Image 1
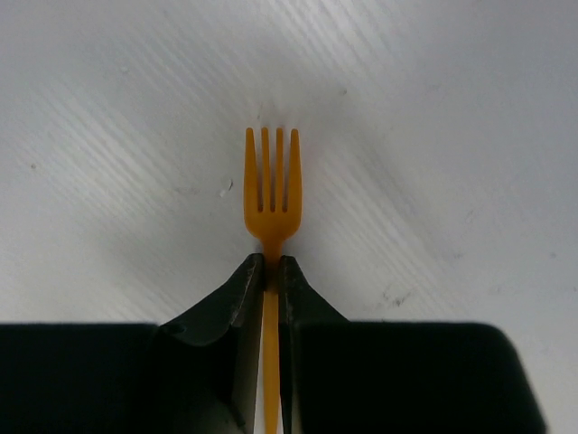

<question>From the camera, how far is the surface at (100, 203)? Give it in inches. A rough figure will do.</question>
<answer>About 5 inches</answer>
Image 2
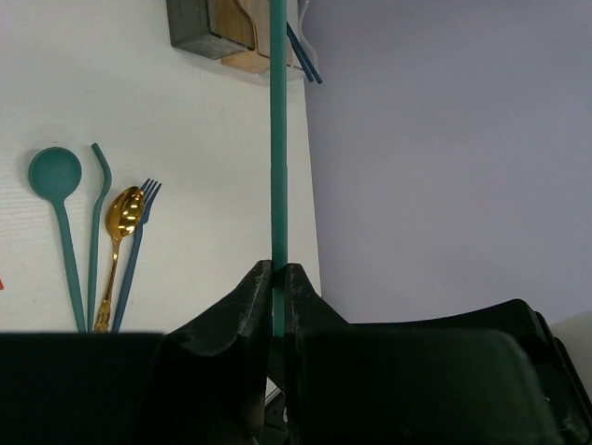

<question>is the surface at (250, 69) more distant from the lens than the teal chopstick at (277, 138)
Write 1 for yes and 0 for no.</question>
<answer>1</answer>
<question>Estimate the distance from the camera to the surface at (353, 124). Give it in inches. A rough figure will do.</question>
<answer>About 27 inches</answer>
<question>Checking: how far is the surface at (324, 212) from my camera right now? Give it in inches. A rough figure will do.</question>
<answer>About 29 inches</answer>
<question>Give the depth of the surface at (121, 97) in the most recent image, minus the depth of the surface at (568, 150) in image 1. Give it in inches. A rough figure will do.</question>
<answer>9 inches</answer>
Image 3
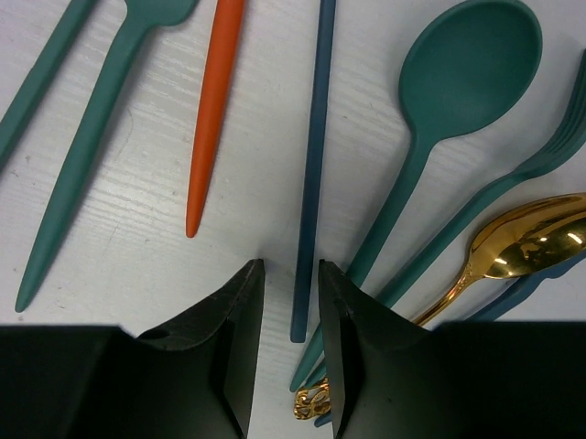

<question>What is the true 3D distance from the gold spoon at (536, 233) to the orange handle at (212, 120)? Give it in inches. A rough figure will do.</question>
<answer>About 5 inches</answer>
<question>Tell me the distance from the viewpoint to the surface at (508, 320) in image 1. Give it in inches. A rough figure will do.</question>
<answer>About 7 inches</answer>
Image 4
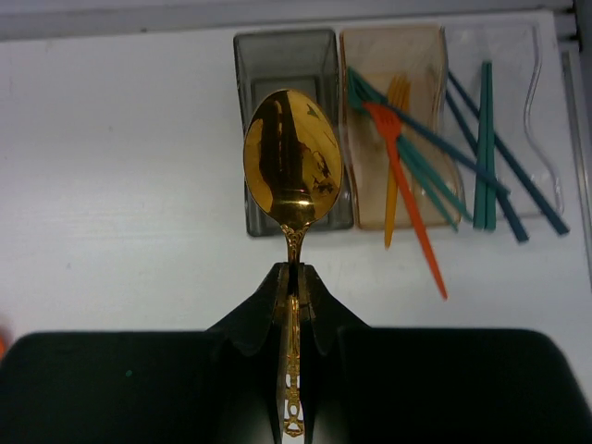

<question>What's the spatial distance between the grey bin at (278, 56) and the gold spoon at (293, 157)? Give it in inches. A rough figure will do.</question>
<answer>About 8 inches</answer>
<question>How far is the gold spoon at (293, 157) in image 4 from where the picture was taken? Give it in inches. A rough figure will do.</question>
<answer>About 6 inches</answer>
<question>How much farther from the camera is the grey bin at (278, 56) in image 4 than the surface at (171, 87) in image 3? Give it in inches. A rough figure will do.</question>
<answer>7 inches</answer>
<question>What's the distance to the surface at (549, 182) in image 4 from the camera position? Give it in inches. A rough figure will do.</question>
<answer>About 14 inches</answer>
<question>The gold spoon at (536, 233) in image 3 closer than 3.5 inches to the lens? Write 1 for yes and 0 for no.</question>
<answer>0</answer>
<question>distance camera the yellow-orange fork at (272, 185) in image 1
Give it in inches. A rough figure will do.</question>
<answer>About 5 inches</answer>
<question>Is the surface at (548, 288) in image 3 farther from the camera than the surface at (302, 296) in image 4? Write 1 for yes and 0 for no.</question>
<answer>1</answer>
